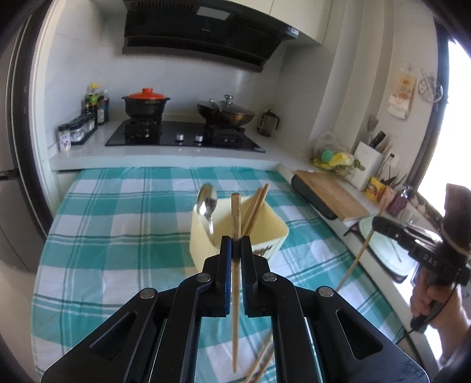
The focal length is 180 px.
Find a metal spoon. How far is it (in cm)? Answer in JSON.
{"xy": [206, 201], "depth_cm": 33.4}
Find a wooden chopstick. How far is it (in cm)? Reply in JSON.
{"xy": [370, 234], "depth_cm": 18.5}
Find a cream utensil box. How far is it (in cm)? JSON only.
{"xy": [268, 234], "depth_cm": 37.4}
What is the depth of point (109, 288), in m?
0.253
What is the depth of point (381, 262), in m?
0.380
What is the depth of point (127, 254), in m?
0.327
